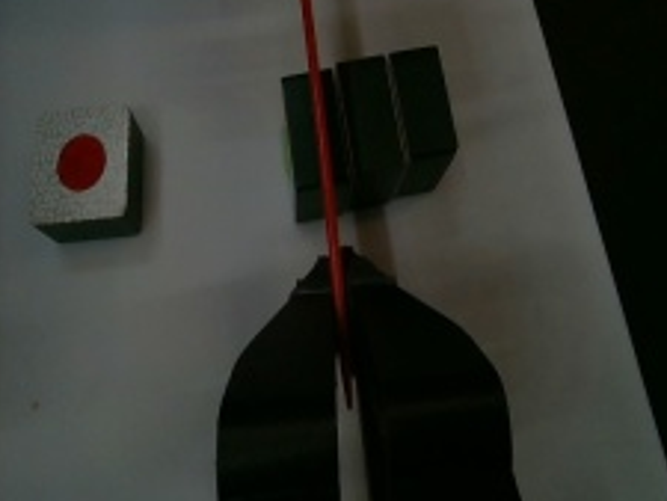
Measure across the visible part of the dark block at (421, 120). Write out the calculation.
True size ~ 1.7 cm
Opposite edges: (402, 122), (453, 118)
Size in the image = sqrt((453 - 402)**2 + (122 - 118)**2) = 51 px
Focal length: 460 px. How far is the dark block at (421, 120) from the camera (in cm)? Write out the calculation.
Distance = focal length * true size / size in the image = 460 * 1.7 / 51 = 15.3 cm
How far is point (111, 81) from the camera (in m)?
0.201
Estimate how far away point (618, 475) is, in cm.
16.1
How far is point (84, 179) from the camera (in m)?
0.166
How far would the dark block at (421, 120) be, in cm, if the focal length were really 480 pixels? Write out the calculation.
Distance = focal length * true size / size in the image = 480 * 1.7 / 51 = 16.0 cm
